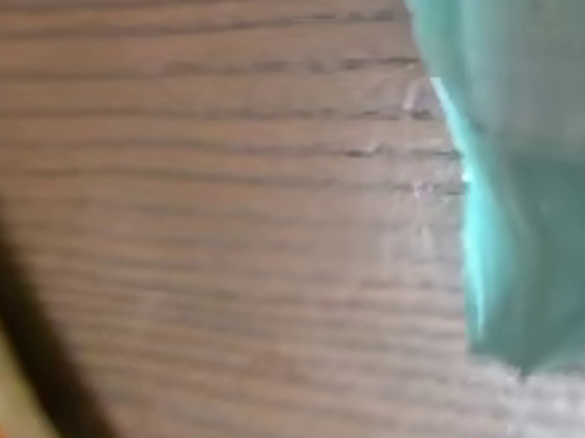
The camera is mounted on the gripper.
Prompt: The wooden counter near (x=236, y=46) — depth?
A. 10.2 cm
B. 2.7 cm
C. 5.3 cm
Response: A

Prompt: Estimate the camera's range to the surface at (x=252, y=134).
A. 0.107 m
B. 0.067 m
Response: A

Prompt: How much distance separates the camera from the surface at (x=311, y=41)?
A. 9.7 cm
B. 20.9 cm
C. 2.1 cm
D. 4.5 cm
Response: A

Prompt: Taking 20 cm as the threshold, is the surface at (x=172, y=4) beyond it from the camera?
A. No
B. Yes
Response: A

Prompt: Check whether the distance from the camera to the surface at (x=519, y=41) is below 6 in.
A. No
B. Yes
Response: B

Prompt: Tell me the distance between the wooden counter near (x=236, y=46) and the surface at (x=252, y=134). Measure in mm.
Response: 11 mm

